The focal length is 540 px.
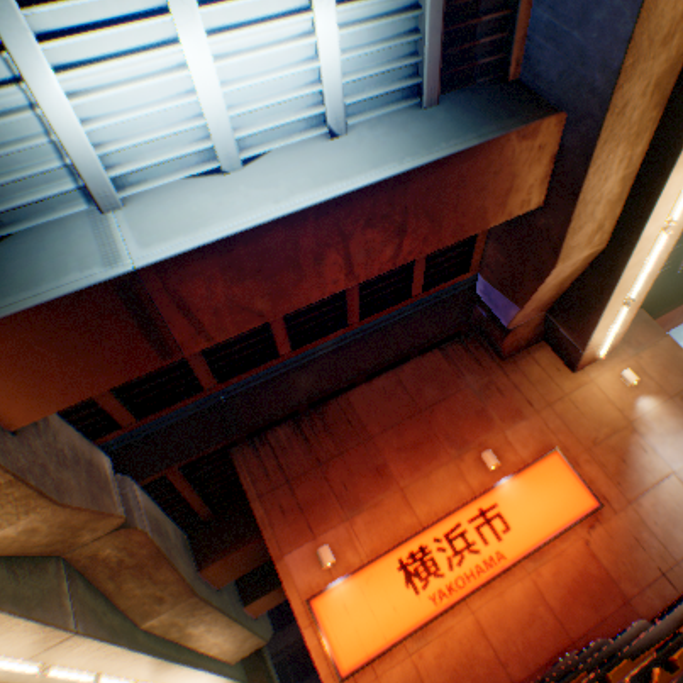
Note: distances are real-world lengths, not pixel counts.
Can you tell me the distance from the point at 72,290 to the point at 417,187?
199 inches

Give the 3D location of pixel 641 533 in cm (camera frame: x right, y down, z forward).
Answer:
(691, 437, 1192)

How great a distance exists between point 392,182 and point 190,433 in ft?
30.4

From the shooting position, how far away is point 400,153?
8283mm

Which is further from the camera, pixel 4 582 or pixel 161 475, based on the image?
pixel 161 475

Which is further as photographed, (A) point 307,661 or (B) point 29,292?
(A) point 307,661

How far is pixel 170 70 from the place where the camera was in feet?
23.5

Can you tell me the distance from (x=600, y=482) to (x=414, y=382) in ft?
17.3

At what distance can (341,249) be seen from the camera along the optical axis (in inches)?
344

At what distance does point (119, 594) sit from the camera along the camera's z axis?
13532 mm

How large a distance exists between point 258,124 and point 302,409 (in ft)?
28.0

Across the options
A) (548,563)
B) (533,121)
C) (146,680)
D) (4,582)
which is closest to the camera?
(533,121)

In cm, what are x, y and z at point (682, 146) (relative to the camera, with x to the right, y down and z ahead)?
(573, -327, 829)

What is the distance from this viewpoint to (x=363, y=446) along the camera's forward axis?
1384 centimetres

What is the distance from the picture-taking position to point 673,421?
13288mm

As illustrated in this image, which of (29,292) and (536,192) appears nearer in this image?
(29,292)

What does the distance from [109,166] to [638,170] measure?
888 centimetres

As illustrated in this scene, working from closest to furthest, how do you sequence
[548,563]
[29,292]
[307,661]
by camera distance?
[29,292]
[548,563]
[307,661]

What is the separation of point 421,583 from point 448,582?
581 millimetres

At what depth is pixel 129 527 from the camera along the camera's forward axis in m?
12.5

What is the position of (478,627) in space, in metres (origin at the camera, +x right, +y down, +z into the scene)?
(2.91, 5.91, 11.33)

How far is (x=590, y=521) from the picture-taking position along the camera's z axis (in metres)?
12.2

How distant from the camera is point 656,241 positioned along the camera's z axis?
10471 millimetres
